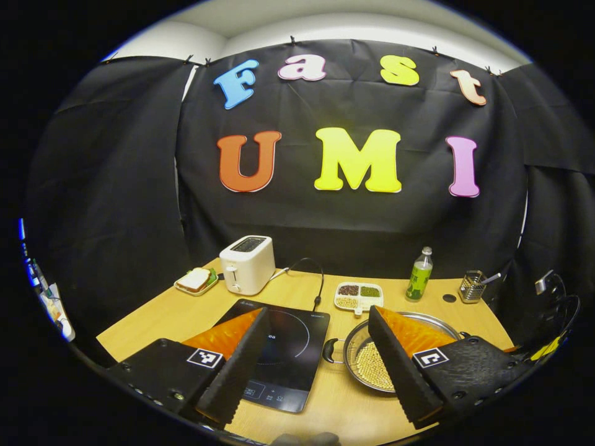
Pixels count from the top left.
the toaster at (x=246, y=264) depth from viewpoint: 22.4 inches
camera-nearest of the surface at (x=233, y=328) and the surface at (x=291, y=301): the surface at (x=233, y=328)
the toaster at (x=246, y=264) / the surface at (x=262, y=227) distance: 11.7 inches
